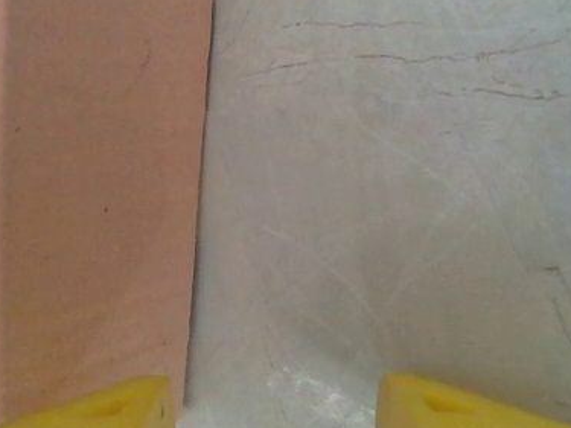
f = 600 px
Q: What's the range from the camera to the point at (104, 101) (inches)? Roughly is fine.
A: Depth: 3 in.
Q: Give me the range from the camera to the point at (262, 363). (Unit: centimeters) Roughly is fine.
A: That's 11 cm.
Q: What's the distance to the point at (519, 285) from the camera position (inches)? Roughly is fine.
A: Approximately 3 in.
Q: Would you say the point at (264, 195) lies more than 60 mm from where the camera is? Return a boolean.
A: true
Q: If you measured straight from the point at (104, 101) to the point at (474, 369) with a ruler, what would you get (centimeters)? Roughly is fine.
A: It's about 7 cm.
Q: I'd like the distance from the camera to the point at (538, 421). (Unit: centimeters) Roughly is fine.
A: Depth: 8 cm.
